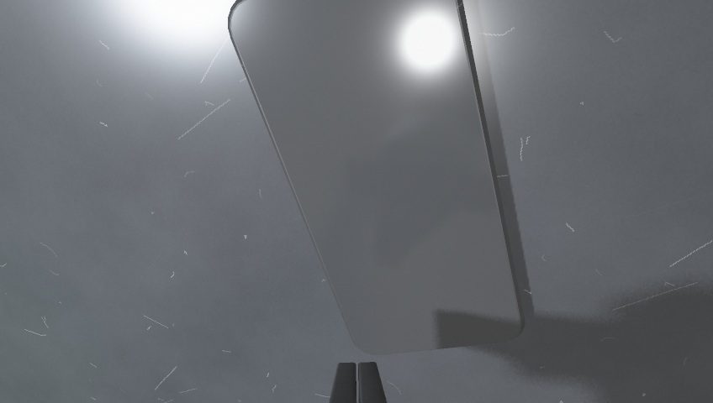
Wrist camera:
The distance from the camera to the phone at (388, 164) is 131 mm.
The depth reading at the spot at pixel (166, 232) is 170 mm.
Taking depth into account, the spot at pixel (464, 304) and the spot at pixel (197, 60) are 129 mm apart.
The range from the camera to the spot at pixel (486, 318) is 149 mm.
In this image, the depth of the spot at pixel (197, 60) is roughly 136 mm.
